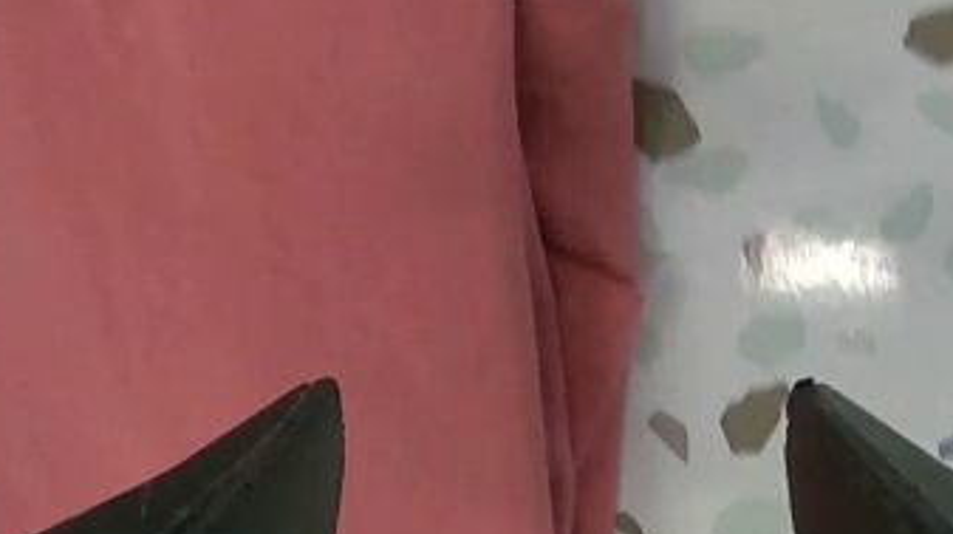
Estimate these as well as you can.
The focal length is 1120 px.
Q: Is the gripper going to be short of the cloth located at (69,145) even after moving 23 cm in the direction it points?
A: no
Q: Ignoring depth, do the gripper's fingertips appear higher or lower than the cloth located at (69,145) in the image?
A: lower
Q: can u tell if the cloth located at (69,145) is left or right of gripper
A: left
